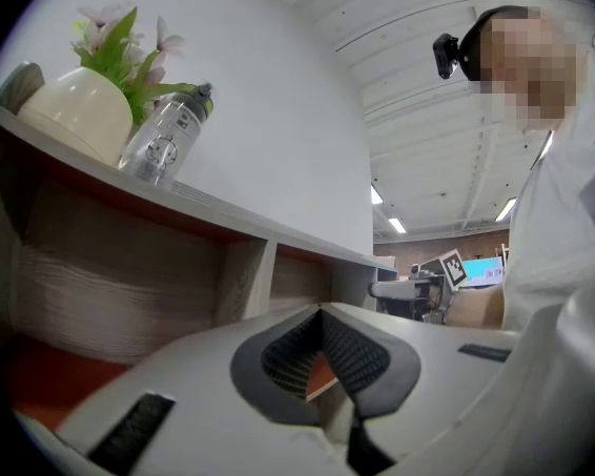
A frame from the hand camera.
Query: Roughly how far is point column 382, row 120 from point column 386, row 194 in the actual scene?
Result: About 1.8 m.
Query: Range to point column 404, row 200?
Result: The depth is 2.9 m.
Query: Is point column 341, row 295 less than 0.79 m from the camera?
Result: Yes
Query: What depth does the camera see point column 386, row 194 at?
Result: About 2.8 m.
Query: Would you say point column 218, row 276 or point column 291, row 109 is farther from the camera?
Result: The more distant is point column 291, row 109.
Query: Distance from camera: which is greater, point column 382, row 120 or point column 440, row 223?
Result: point column 440, row 223
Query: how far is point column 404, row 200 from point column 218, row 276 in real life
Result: They're about 3.6 m apart.
